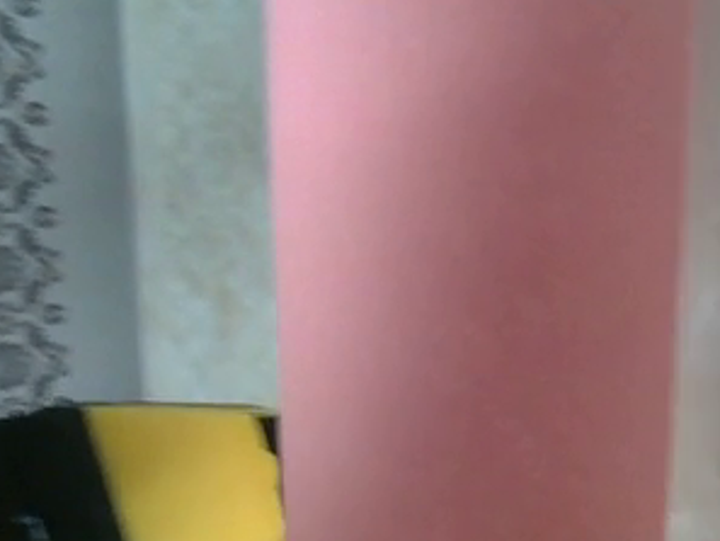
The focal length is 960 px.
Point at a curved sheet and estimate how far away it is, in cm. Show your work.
Position in the image: (471, 277)
Opposite edges: (282, 373), (672, 373)
Apparent span = 672 − 282 = 390 px
True span ≈ 2.3 cm
Distance = focal length × true span ÷ apparent span = 960 × 2.3 ÷ 390 = 5.7 cm
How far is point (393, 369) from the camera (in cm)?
5.4
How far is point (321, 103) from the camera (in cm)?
5.2
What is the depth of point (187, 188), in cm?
44.5
